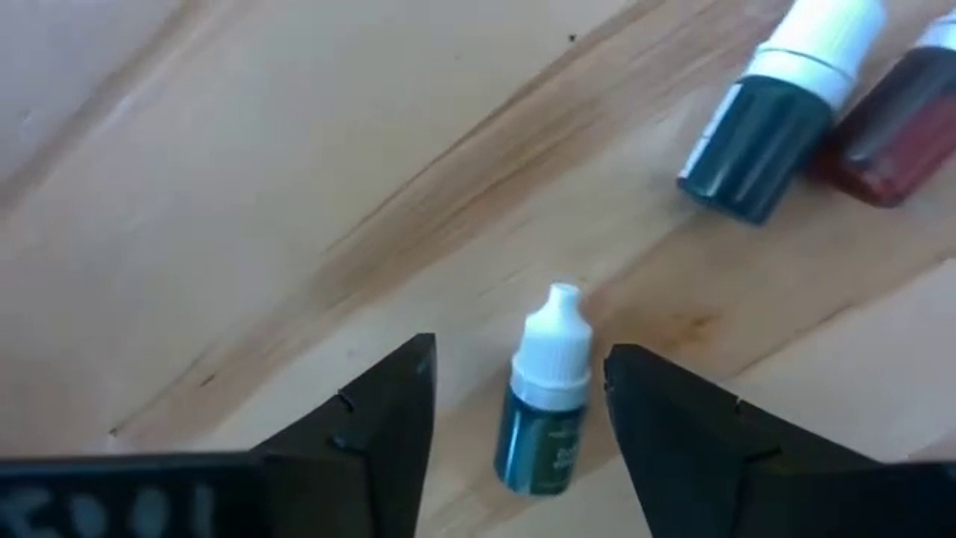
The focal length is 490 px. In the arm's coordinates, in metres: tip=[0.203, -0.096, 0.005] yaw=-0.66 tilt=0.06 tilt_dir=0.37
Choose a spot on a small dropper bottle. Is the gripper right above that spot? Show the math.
Small dropper bottle: at (541, 402)
Going straight down, the gripper lands at: (526, 357)
Error right in the image ≈ 0.003 m
Error up in the image ≈ -0.007 m
Image right, in the arm's axes = (cos(yaw), sin(yaw)) = (cos(-0.66), sin(-0.66)) = (0.790, -0.613)
Image up, in the arm's axes = (-sin(yaw), cos(yaw)) = (0.613, 0.790)
Move = error right × image right + error up × image up = 0.003 × (0.790, -0.613) + (-0.007) × (0.613, 0.790) = (-0.002, -0.007) m
Goal = tip + move = (0.203, -0.096) + (-0.002, -0.007) = (0.201, -0.103) m
Length of the move = √((-0.002)² + (-0.007)²) = 0.007 m
Lined up (within 0.02 m)? 0.007 < 0.02, so yes
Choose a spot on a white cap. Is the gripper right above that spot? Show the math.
White cap: at (816, 41)
Going straight down, the gripper lands at: (526, 357)
Error right in the image ≈ 0.048 m
Error up in the image ≈ 0.064 m
Image right, in the arm's axes = (cos(yaw), sin(yaw)) = (cos(-0.66), sin(-0.66)) = (0.790, -0.613)
Image up, in the arm's axes = (-sin(yaw), cos(yaw)) = (0.613, 0.790)
Move = error right × image right + error up × image up = 0.048 × (0.790, -0.613) + 0.064 × (0.613, 0.790) = (0.077, 0.021) m
Goal = tip + move = (0.203, -0.096) + (0.077, 0.021) = (0.280, -0.075) m
Length of the move = √(0.077² + 0.021²) = 0.080 m
Lined up (within 0.02 m)? 0.080 ≥ 0.02, so no
